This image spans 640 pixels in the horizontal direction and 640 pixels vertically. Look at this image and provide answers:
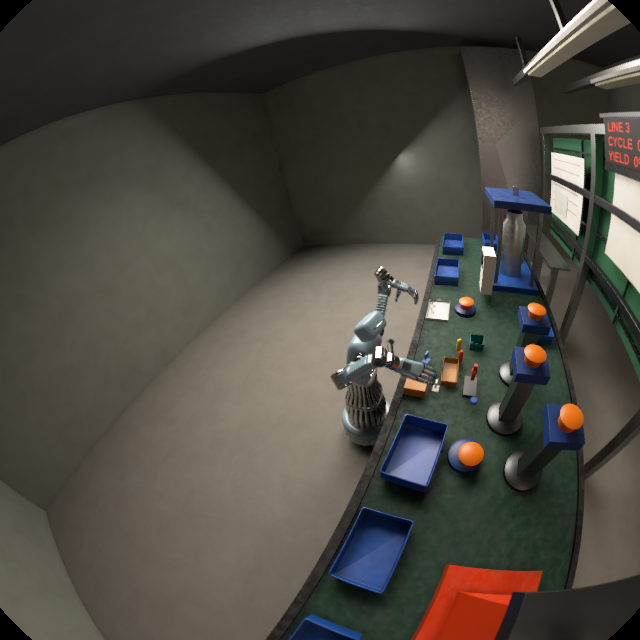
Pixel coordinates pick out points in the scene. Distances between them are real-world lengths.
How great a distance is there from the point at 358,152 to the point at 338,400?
5025 mm

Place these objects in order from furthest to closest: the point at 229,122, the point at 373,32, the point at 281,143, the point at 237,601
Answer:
the point at 281,143 → the point at 229,122 → the point at 373,32 → the point at 237,601

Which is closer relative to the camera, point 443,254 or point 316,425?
point 316,425

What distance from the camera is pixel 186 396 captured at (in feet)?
10.473

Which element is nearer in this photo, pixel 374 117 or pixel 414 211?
pixel 374 117

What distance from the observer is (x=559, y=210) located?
2.196 m

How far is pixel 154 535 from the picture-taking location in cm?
157.7

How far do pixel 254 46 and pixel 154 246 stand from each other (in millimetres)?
3516

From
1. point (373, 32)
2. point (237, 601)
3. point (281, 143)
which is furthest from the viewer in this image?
point (281, 143)

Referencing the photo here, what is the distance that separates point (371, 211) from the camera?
5.583 m

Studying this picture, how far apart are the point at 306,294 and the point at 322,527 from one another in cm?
376.7

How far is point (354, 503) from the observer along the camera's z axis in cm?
106.7

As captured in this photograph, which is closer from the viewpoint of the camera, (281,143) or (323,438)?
(323,438)

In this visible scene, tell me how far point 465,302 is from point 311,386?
1884mm

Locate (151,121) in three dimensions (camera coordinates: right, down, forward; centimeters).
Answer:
(-276.4, -325.6, 272.2)

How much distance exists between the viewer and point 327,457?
2.164m

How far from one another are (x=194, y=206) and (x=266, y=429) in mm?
3851

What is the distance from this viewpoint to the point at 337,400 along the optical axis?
268.6 centimetres

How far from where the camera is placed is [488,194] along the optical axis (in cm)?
198.4

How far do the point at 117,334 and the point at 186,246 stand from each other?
1.888m

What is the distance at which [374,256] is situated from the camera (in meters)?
5.441

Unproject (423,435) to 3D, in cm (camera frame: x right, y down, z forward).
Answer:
(59.1, 65.9, 130.0)

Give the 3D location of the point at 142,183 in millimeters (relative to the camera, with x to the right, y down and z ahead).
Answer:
(-2759, -2122, 2979)
